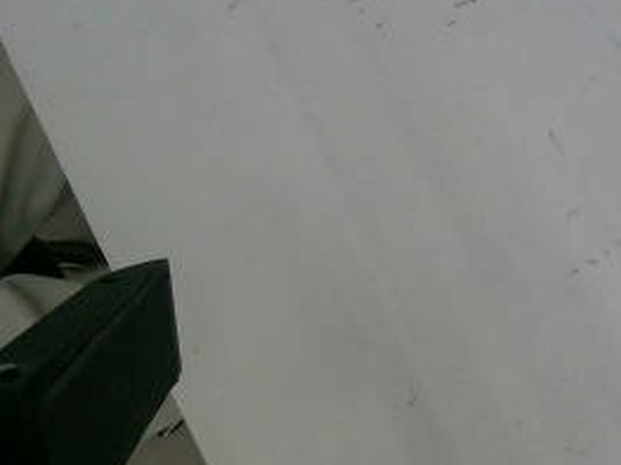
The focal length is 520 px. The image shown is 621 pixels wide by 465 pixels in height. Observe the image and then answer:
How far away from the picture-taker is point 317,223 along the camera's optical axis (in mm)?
266

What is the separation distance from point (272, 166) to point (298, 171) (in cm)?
1.4

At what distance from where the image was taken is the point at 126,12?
0.298 m

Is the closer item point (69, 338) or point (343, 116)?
point (69, 338)

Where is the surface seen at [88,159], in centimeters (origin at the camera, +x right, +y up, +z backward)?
(-11.4, 3.8, -28.1)

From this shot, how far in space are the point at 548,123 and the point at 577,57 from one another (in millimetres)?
45

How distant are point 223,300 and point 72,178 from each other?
0.102 m

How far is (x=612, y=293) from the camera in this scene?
0.248m

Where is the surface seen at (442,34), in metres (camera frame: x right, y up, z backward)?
(0.075, 0.111, -0.285)

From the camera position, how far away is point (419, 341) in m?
0.250

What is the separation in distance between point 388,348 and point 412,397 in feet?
0.087

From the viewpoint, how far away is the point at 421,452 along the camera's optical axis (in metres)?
0.238

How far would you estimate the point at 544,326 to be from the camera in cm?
24.7

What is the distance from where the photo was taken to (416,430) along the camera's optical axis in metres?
0.240

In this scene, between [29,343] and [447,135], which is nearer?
[29,343]

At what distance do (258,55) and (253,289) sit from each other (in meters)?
0.128

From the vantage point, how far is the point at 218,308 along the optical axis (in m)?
0.260

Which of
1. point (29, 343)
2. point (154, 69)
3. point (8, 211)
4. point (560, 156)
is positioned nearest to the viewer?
point (29, 343)

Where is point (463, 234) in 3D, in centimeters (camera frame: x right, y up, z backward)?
(8.0, -0.1, -26.0)

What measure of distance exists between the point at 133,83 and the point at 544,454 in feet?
0.932

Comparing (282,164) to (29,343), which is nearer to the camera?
(29,343)

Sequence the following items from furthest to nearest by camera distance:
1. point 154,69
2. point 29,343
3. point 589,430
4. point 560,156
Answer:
1. point 154,69
2. point 560,156
3. point 589,430
4. point 29,343

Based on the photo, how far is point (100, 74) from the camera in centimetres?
29.1
